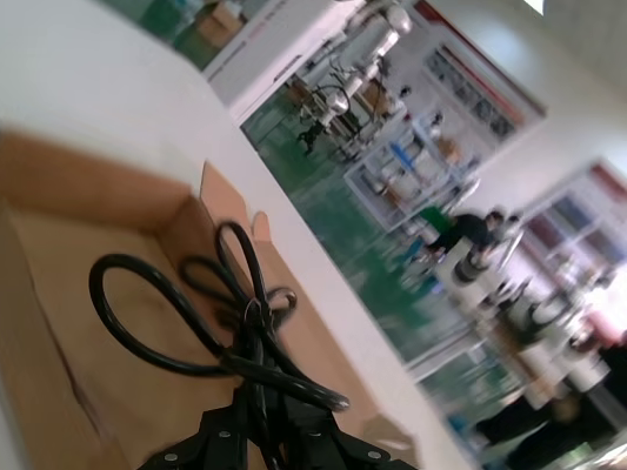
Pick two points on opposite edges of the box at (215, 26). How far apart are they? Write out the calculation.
Actual span ≈ 39.9 cm
Endpoints: (205, 37), (230, 11)
Apparent span = √((230 - 205)² + (37 - 11)²) = 36 px
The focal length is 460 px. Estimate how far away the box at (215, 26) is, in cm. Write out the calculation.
Distance from the camera = focal length · actual span / apparent span = 460 · 39.9 / 36 = 509.8 cm
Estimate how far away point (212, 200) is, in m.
0.394
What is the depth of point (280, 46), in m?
2.135
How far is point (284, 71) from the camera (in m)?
2.247
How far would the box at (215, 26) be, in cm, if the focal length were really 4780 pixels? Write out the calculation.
Distance from the camera = focal length · actual span / apparent span = 4780 · 39.9 / 36 = 5297.8 cm
